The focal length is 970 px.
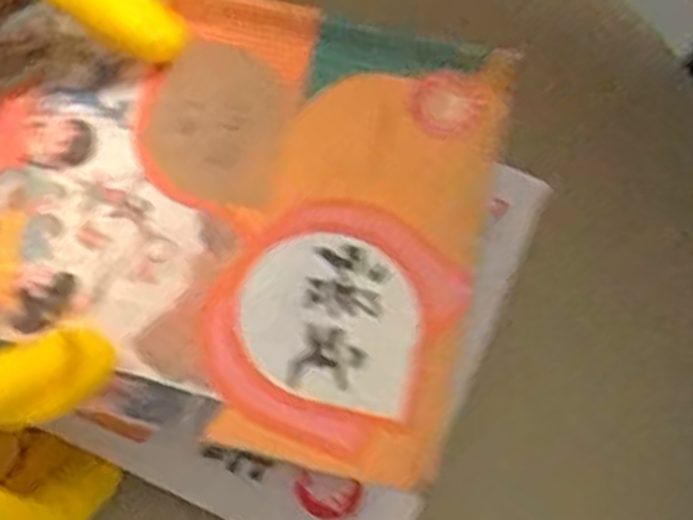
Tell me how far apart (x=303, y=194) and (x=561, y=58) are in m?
0.248

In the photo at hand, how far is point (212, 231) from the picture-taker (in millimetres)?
379

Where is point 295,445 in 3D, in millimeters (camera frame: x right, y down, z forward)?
(-18, 68, 352)

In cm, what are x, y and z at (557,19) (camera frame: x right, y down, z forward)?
(11.6, -13.5, 57.8)

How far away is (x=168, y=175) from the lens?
387 millimetres

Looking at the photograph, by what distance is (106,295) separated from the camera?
1.193ft

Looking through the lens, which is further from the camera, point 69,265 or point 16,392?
point 69,265

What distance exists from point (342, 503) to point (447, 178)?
0.143 meters

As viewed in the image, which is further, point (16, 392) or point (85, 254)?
point (85, 254)

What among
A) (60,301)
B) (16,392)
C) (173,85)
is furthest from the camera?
(173,85)

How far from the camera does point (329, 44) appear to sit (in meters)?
0.415

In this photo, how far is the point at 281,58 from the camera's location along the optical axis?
1.355ft

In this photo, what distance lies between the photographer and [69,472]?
403 millimetres

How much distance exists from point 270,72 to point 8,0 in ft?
0.395

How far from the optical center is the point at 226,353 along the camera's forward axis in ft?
1.175

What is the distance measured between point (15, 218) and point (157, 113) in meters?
0.074

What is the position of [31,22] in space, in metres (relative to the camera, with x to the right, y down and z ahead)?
(-0.136, -0.103, 0.409)

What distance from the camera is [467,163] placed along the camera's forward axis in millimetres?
416

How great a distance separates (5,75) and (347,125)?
0.482ft

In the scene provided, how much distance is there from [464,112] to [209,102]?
4.18 inches

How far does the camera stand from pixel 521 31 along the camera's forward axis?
1.934ft

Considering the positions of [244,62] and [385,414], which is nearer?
[385,414]

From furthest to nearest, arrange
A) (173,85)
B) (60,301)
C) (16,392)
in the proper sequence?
1. (173,85)
2. (60,301)
3. (16,392)
